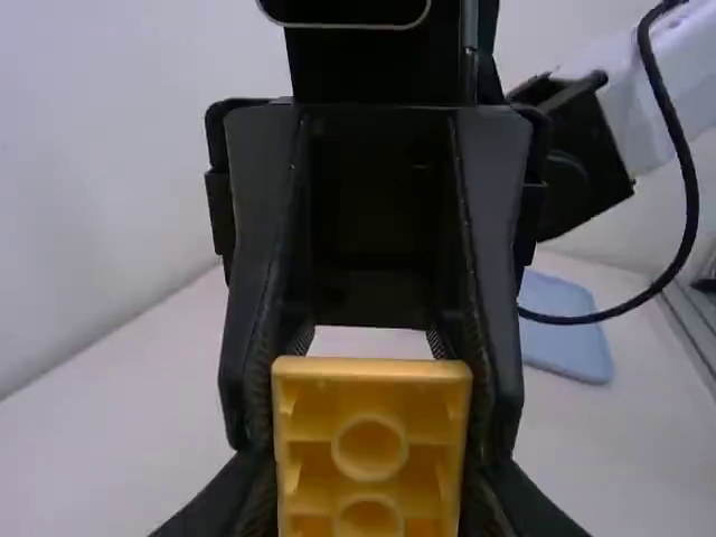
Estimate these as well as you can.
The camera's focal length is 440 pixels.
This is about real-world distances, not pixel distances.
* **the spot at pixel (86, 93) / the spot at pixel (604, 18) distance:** 74 cm
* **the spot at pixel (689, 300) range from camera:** 74 cm
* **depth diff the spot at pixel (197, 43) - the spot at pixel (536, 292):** -22 cm
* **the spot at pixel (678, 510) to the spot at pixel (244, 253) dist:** 47 cm
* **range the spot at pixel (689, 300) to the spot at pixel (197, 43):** 84 cm
